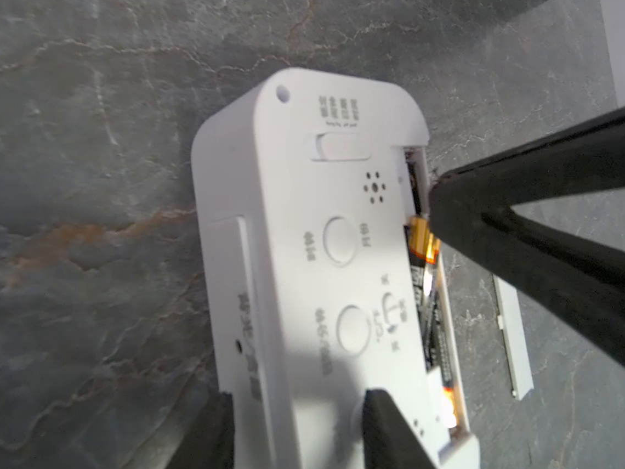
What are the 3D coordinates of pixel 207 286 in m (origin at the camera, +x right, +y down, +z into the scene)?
(-0.036, 0.016, 0.125)

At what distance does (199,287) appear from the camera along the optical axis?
12.4 centimetres

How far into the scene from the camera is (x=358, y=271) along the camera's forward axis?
10.6cm

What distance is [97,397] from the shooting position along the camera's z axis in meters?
0.103

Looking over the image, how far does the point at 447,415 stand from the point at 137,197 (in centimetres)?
12.3

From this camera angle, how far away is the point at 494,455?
23.3 cm

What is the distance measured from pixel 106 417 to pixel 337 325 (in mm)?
70

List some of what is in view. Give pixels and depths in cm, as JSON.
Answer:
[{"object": "thin white cover strip", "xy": [511, 334], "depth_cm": 25.6}]

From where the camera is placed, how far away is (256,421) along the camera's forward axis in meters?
0.098

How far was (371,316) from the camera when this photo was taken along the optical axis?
0.108m

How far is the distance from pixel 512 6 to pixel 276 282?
0.355 meters

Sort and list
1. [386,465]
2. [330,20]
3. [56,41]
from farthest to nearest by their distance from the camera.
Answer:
1. [330,20]
2. [56,41]
3. [386,465]

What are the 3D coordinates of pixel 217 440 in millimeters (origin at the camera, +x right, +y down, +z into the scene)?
(-20, 39, 79)

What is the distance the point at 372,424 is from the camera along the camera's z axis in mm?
89

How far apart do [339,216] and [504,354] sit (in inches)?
7.99

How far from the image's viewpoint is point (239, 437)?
107 mm

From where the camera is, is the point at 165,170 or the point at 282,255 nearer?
the point at 282,255

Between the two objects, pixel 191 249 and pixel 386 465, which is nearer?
pixel 386 465
